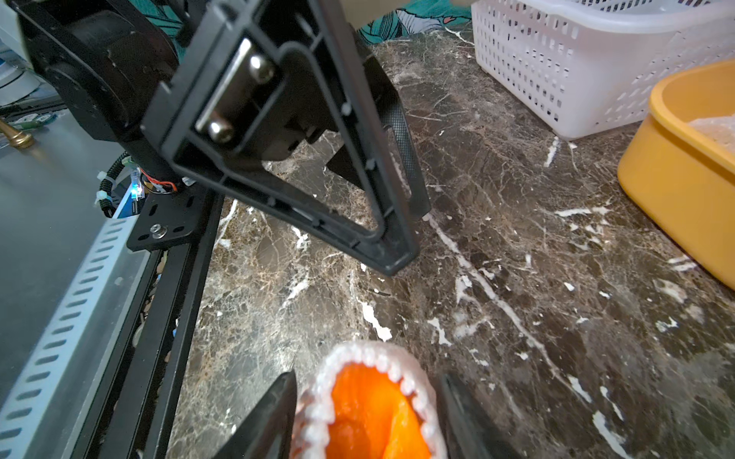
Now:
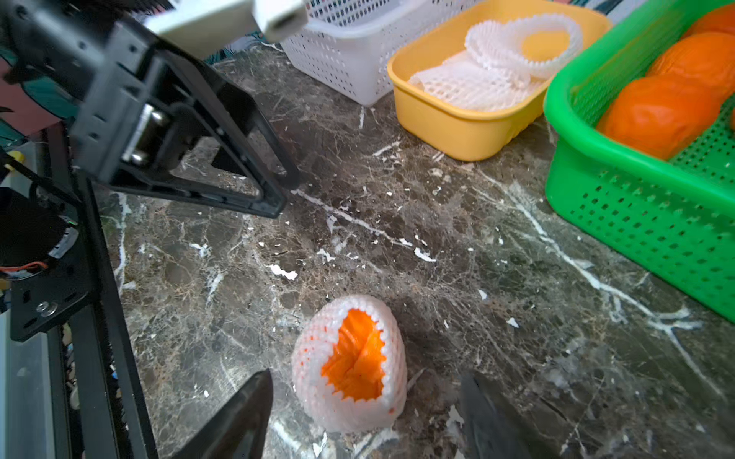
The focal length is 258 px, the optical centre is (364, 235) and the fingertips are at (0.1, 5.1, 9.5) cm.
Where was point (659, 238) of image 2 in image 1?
out of view
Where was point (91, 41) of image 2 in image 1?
out of view
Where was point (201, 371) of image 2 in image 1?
[241, 395]
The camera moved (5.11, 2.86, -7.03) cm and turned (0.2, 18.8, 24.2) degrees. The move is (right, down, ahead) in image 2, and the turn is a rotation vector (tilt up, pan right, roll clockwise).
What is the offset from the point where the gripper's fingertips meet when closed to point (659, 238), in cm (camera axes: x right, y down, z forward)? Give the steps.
Match in image 1: out of view, so can't triangulate
Estimated depth: about 17.8 cm
Right of the camera: about 20.5 cm
Down from the camera: about 0.1 cm
From the fingertips = (right, down, depth) - fingertips = (20.5, 0.1, 17.8) - (0.1, 5.1, 9.5) = (20.4, -5.0, 8.3) cm
Is that point where the fingertips would close? no
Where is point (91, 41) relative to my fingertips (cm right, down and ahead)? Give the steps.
Match in image 1: out of view, so can't triangulate
Estimated depth: about 13.3 cm
Right of the camera: about -14.1 cm
Down from the camera: about -9.4 cm
From the fingertips = (right, down, depth) - fingertips = (-14.1, -9.4, 13.3) - (0.1, 5.1, 9.5) = (-14.2, -14.5, 3.8) cm
Is that point where the fingertips would close? no
